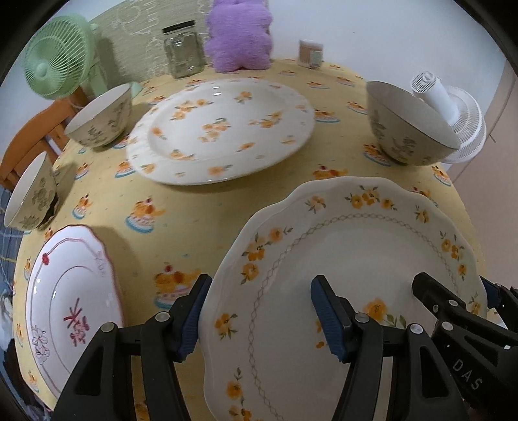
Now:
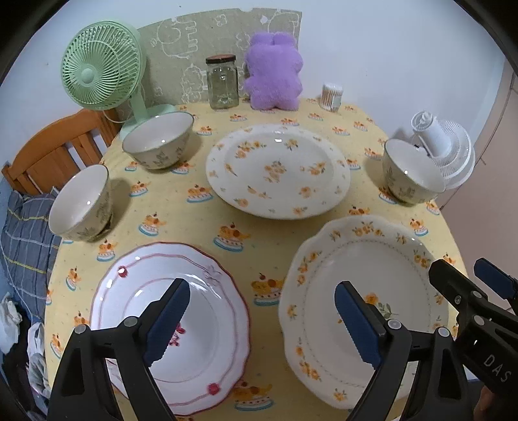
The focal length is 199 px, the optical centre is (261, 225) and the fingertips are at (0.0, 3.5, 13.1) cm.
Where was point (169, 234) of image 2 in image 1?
[92, 215]
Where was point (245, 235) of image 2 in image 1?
[159, 211]
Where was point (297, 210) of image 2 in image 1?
[214, 170]
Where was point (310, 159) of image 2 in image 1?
[264, 110]
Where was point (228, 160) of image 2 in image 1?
[158, 123]
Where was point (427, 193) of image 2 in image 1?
[433, 146]
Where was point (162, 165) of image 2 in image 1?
[99, 142]
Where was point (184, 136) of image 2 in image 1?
[115, 106]
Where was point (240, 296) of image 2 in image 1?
[116, 291]
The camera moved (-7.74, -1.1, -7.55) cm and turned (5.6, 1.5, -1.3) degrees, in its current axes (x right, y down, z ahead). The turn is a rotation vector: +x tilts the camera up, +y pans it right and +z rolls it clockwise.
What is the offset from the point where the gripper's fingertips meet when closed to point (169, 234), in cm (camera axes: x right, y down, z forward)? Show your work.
Same point in image 1: (92, 215)
Lens distortion: too large to triangulate
Depth: about 23.6 cm
Right of the camera: about -11.7 cm
Down from the camera: about 1.1 cm
Offset = (right, down, depth) - fingertips = (-11.7, 1.1, 23.6) - (0.0, 3.5, 13.1) = (-11.7, -2.4, 10.5) cm
Is that point where the fingertips would close? no
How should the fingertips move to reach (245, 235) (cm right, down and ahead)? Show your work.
Same point in image 1: (159, 211)
Lens distortion: too large to triangulate
Depth: about 23.8 cm
Right of the camera = (x - centre x) * depth / focal length = (245 - 261) * 23.8 / 199 = -1.9 cm
Down from the camera = (y - centre y) * depth / focal length = (235 - 225) * 23.8 / 199 = 1.2 cm
Offset = (right, down, depth) - fingertips = (-1.9, 1.2, 23.8) - (0.0, 3.5, 13.1) = (-1.9, -2.3, 10.7) cm
Is that point where the fingertips would close? no
